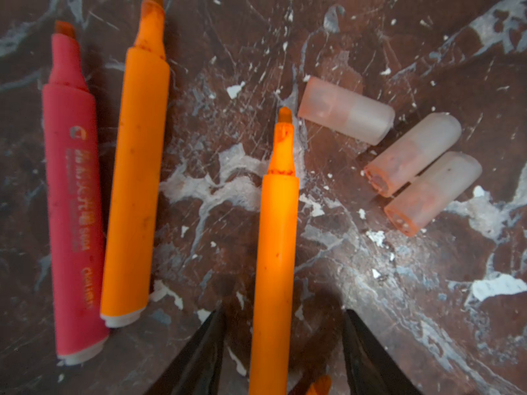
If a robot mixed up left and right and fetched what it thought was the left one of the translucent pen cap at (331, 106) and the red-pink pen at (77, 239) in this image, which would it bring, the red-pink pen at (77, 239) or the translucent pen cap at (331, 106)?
the translucent pen cap
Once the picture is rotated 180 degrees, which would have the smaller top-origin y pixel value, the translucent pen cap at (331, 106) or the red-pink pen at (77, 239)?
the red-pink pen
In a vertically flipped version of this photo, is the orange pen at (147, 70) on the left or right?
left
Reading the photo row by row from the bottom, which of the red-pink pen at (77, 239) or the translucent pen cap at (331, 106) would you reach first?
the red-pink pen
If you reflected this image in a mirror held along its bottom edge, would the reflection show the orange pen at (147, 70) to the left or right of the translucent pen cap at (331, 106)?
left
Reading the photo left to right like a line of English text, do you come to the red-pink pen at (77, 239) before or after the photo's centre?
before
